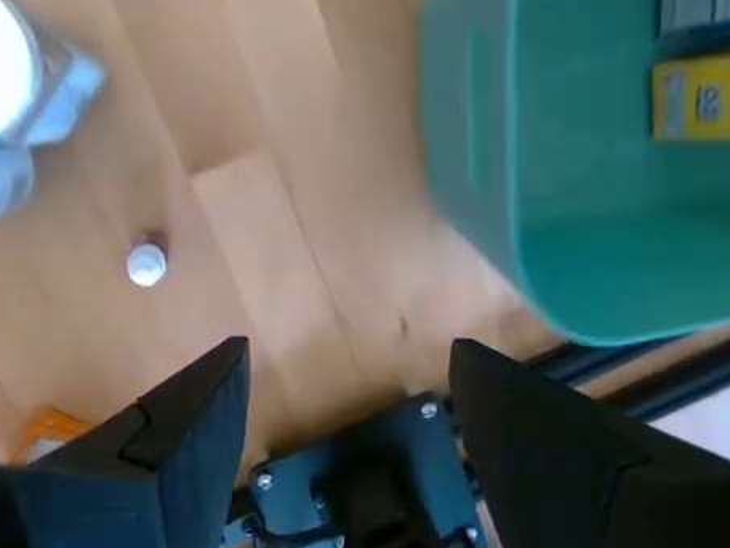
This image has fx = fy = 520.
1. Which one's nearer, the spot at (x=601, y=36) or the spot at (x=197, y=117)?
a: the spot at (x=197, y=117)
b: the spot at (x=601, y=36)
a
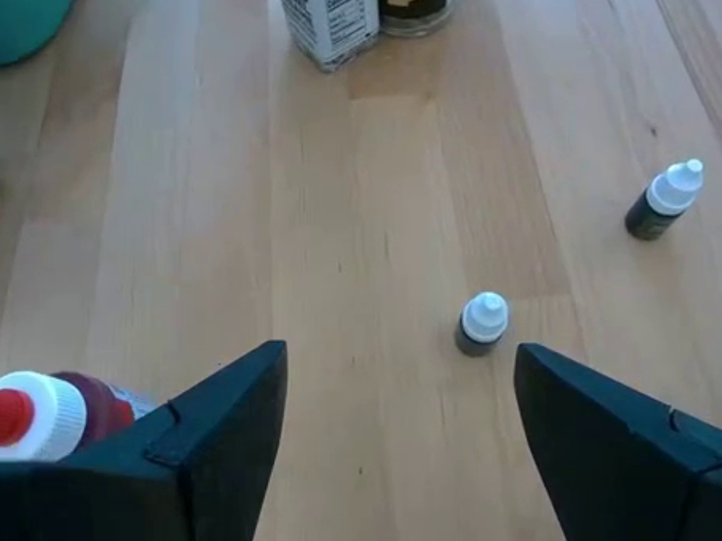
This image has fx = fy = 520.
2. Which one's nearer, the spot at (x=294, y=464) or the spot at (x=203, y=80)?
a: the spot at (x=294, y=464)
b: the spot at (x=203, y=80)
a
